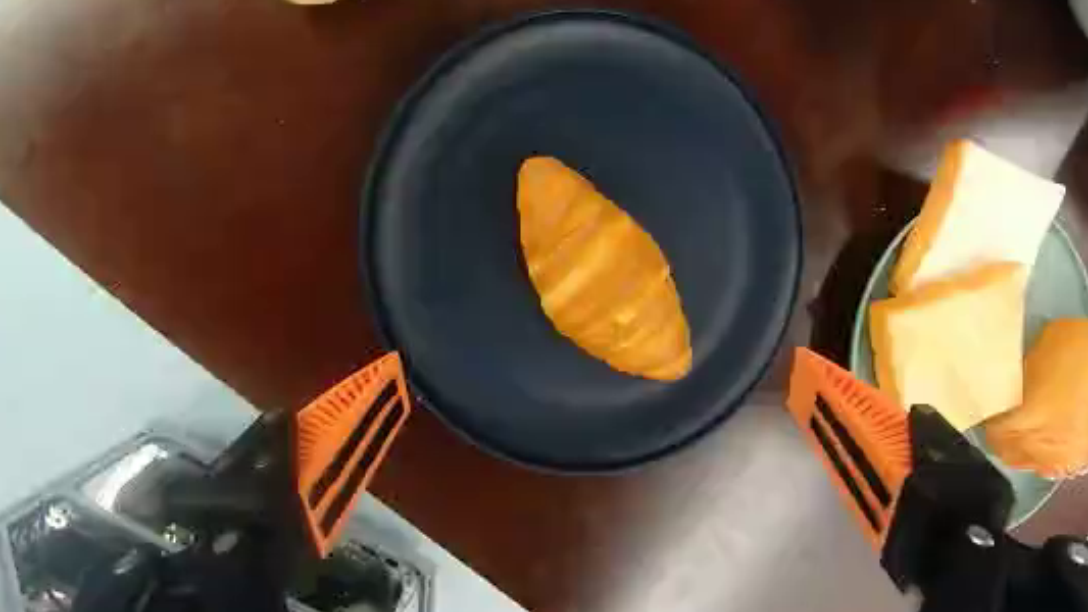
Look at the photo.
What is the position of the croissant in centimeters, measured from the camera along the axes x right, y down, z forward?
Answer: (0.1, 0.1, 23.7)
